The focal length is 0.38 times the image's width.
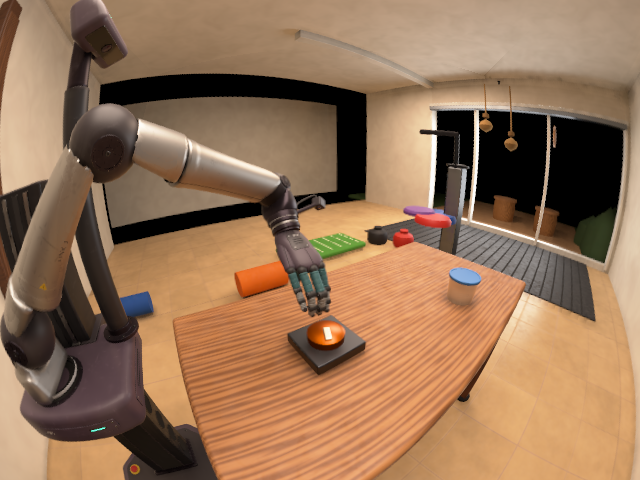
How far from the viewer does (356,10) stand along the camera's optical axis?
1.826 meters

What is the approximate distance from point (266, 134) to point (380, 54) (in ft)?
13.938

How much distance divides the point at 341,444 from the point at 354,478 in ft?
0.234

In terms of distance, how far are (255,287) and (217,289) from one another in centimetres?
48.0

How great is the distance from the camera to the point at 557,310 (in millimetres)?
1551

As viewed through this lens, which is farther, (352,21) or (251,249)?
(251,249)

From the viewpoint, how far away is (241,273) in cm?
209.2

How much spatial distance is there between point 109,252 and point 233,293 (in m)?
2.852

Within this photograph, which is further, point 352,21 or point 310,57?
point 310,57

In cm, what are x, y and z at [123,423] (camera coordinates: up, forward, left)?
(-29.6, 21.8, 31.7)

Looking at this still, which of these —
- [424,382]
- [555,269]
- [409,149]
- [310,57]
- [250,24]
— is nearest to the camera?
[424,382]

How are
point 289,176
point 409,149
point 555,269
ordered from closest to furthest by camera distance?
point 555,269
point 409,149
point 289,176

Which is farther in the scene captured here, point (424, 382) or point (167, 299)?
point (167, 299)

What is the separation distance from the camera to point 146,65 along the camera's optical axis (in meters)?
2.409

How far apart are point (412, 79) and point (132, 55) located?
481.8 centimetres

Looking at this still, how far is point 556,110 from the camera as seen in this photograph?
215.8 cm

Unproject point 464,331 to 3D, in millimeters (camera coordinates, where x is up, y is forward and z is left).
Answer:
(-257, 566, -405)

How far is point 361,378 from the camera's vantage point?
1.508ft

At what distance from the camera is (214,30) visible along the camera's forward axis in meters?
2.023

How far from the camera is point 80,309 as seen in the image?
316mm

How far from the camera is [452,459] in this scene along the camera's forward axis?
69.0cm

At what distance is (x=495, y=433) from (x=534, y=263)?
2884 mm

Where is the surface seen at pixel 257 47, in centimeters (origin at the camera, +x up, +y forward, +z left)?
(286.2, 274.3, 92.9)
